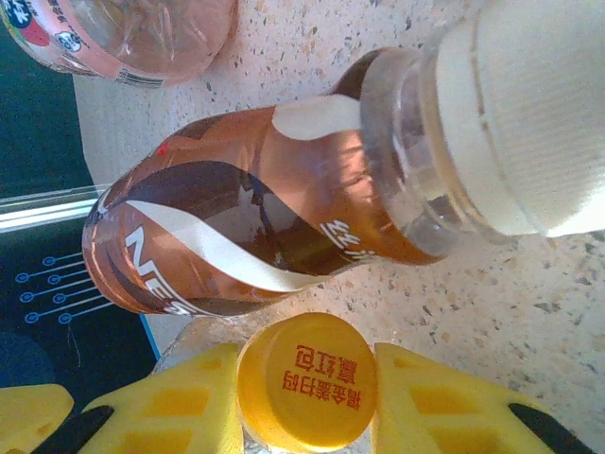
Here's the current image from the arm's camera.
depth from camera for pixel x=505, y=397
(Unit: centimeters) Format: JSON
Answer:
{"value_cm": 6.6}
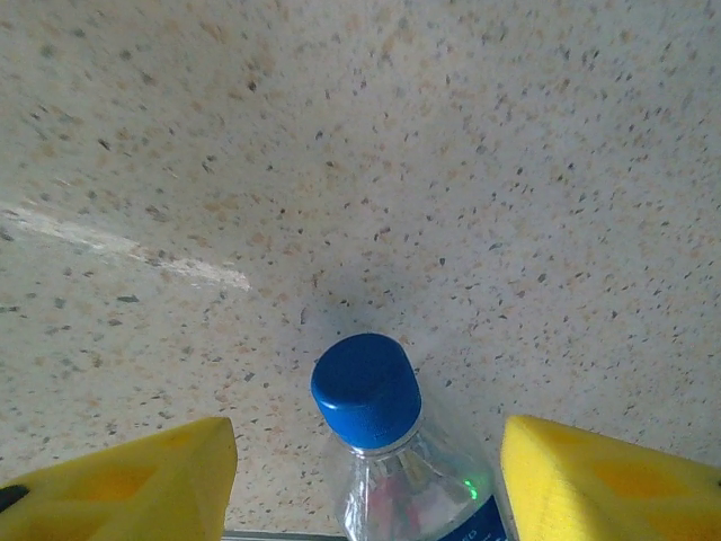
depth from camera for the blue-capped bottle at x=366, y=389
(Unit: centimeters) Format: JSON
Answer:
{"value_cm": 12.3}
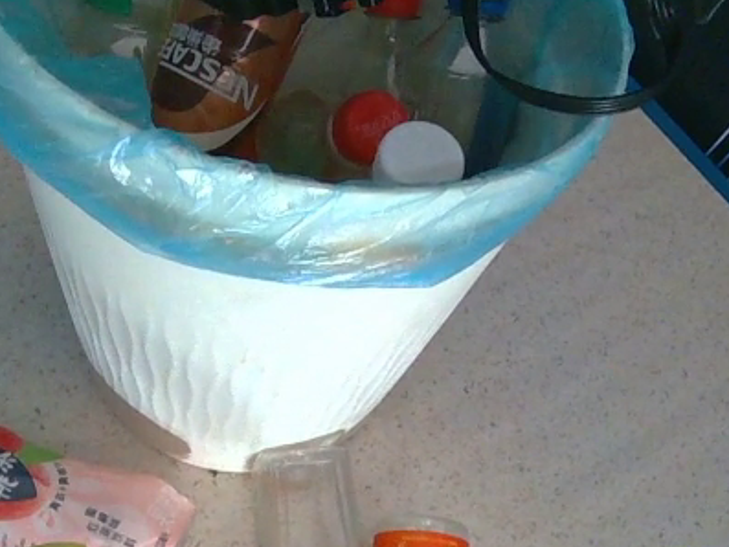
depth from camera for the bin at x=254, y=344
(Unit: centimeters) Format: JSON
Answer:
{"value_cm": 29.8}
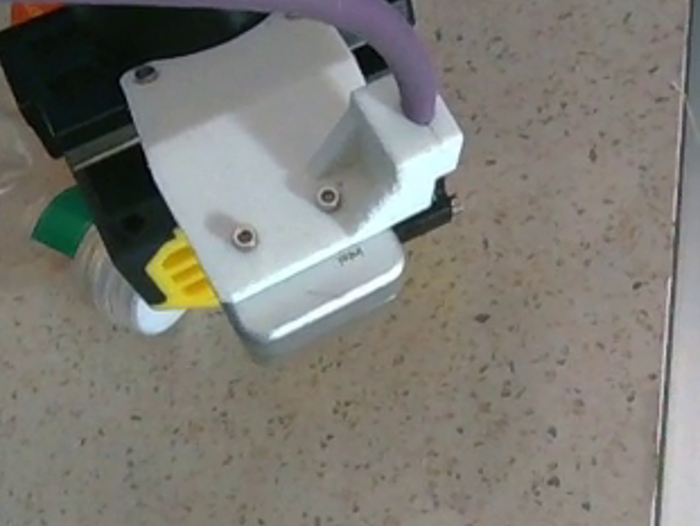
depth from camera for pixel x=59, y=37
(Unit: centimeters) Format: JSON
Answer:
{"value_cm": 23.8}
